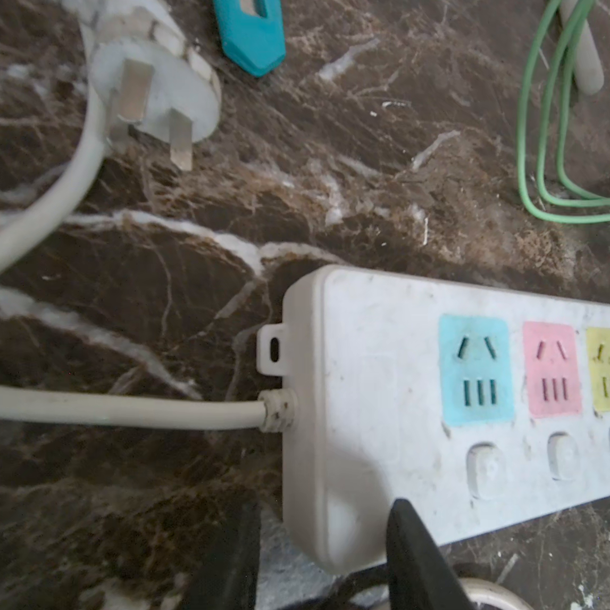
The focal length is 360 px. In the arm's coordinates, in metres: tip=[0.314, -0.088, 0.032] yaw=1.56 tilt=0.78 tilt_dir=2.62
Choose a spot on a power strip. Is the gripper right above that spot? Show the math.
Power strip: pixel (501, 406)
Spot straight below the gripper: (317, 526)
Gap right in the image ≈ 0.068 m
Gap up in the image ≈ 0.028 m
Image right, in the arm's axes = (cos(yaw), sin(yaw)) = (cos(1.56), sin(1.56)) = (0.011, 1.000)
Image up, in the arm's axes = (-sin(yaw), cos(yaw)) = (-1.000, 0.011)
Move = gap right · image right + gap up · image up = 0.068 · (0.011, 1.000) + 0.028 · (-1.000, 0.011) = (-0.027, 0.068) m
Goal = tip + move = (0.314, -0.088) + (-0.027, 0.068) = (0.287, -0.020) m
Length of the move = √((-0.027)² + 0.068²) = 0.073 m
Lined up (within 0.02 m)? 0.073 ≥ 0.02, so no
